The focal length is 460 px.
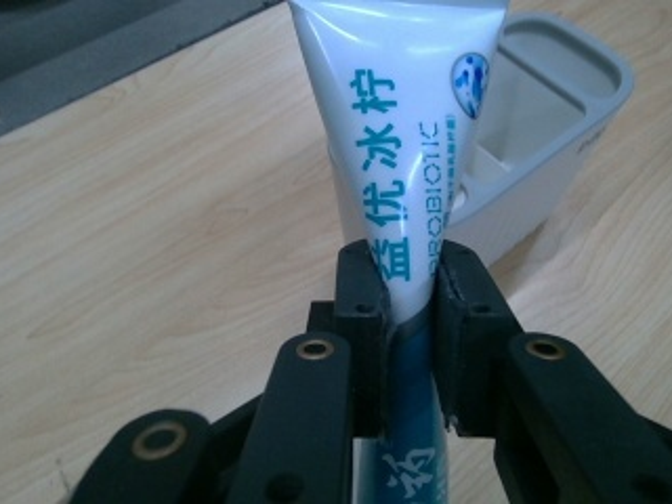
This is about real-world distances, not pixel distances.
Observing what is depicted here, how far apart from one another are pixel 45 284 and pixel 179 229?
92mm

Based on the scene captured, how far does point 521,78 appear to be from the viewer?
0.23 meters

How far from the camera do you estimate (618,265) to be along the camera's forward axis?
285mm

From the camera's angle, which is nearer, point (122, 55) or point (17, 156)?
point (17, 156)

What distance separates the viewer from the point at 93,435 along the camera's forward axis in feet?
0.85

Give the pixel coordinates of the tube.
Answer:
(406,158)

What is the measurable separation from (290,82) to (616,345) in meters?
0.31

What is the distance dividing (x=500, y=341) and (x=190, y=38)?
1.52m

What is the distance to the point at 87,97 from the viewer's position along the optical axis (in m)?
0.39

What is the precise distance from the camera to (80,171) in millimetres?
353

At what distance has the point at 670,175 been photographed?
31.6cm

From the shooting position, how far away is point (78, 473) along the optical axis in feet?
0.82

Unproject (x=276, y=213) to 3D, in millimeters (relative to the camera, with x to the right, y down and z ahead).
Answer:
(-42, -27, 323)

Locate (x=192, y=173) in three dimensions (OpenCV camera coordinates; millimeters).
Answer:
(-107, -59, 345)

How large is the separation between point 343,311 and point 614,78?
0.22 m

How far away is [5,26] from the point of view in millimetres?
1446

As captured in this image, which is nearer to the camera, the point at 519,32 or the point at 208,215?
the point at 519,32

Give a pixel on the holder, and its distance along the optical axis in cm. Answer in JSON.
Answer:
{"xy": [565, 116], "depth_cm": 21.7}

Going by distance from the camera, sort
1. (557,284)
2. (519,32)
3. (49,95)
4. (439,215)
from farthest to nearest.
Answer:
1. (49,95)
2. (557,284)
3. (519,32)
4. (439,215)
